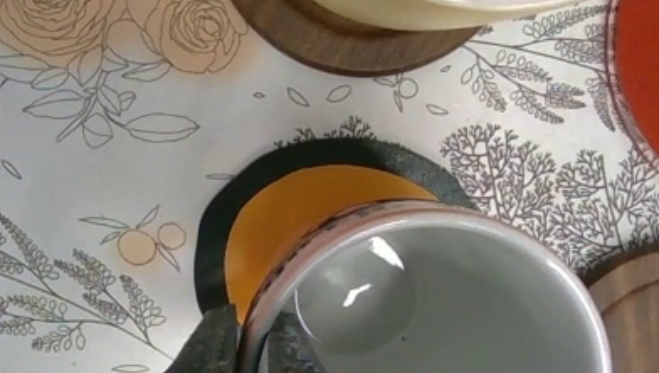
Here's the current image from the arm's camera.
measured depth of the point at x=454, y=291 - 17.0 centimetres
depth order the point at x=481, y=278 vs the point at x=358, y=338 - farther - the point at x=358, y=338
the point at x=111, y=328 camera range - 21.4 centimetres
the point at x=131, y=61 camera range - 20.5 centimetres
